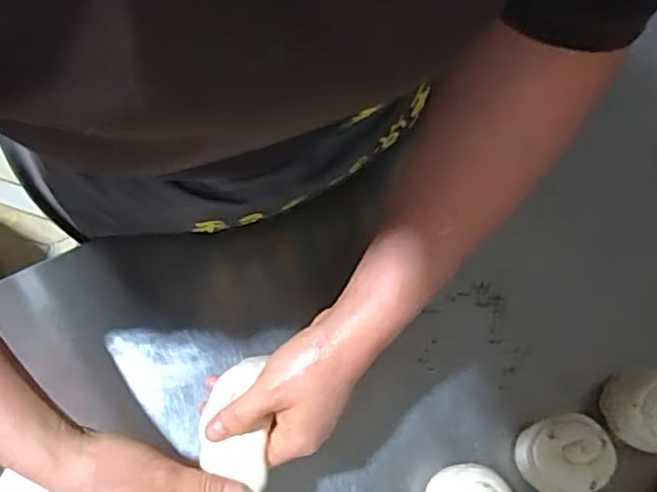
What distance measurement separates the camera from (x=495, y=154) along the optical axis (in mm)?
367

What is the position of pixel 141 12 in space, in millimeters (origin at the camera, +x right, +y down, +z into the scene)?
(-64, -77, 217)

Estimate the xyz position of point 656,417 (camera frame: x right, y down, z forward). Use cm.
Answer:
(23.3, 12.9, 48.4)

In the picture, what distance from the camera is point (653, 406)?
488mm

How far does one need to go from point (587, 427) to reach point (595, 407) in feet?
0.175

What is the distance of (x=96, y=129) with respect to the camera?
0.257 meters

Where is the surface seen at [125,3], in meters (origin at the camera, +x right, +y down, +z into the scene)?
(-0.068, -0.078, 0.213)

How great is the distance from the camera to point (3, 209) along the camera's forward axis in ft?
4.014

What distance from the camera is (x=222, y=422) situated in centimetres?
39.1

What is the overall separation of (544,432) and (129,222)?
353mm

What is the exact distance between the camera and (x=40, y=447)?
1.083 ft

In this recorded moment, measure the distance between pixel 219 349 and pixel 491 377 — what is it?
225 millimetres

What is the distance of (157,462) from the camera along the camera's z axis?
14.10 inches

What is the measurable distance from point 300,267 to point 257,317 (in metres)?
0.064

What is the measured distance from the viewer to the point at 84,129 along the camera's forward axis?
10.08 inches

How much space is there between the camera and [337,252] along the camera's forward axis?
61.2 cm

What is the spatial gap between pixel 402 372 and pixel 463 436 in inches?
2.76
